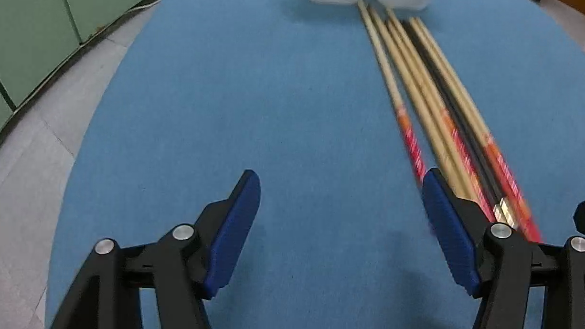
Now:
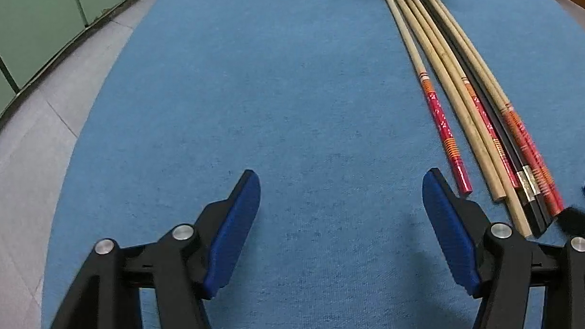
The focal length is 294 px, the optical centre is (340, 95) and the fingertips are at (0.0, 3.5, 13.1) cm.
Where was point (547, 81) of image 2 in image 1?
[532, 106]
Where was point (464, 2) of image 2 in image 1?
[449, 23]
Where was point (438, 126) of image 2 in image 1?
[413, 163]
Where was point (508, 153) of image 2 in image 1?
[485, 189]
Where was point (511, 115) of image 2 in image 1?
[490, 148]
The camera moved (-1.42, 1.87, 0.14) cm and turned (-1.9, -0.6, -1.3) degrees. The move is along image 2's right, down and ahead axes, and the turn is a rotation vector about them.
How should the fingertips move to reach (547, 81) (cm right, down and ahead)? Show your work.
Same point in image 1: (532, 106)
Lens distortion: too large to triangulate
Depth: about 22.8 cm
Right of the camera: about 19.6 cm
Down from the camera: about -1.3 cm
From the fingertips = (right, down, depth) - fingertips = (19.6, -1.3, 22.8) - (0.0, 3.5, 13.1) = (19.6, -4.8, 9.7) cm
Between the fingers? no
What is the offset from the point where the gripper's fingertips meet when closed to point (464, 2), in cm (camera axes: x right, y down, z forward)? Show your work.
Same point in image 1: (449, 23)
Lens distortion: too large to triangulate
Depth: about 30.6 cm
Right of the camera: about 14.4 cm
Down from the camera: about -10.9 cm
From the fingertips = (right, down, depth) - fingertips = (14.4, -10.9, 30.6) - (0.0, 3.5, 13.1) = (14.4, -14.4, 17.5) cm
Between the fingers? no
